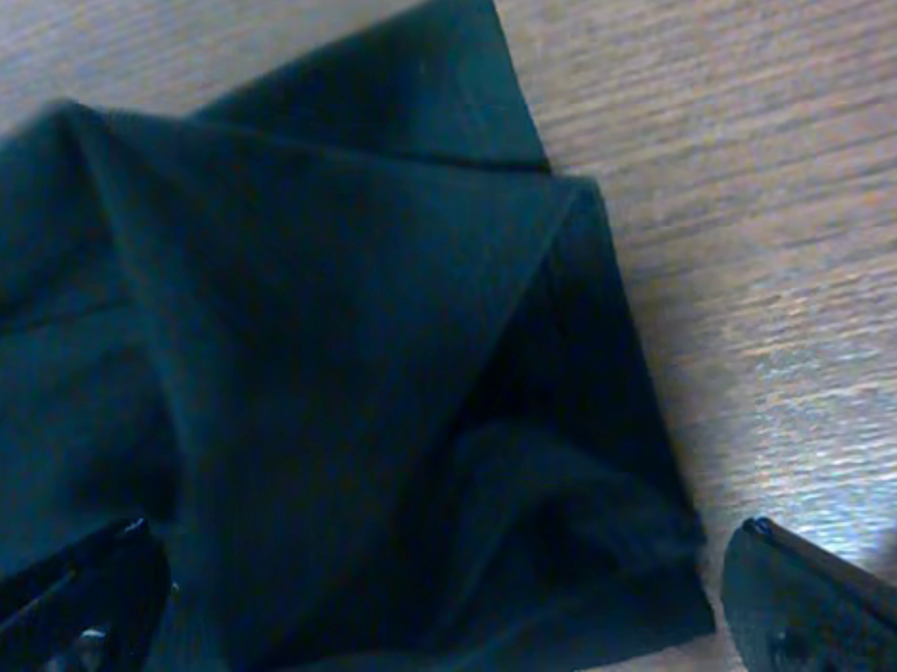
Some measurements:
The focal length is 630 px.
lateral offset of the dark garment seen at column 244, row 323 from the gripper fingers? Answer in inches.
left: 1.7

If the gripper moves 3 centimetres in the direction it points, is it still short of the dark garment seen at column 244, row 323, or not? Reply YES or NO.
YES.

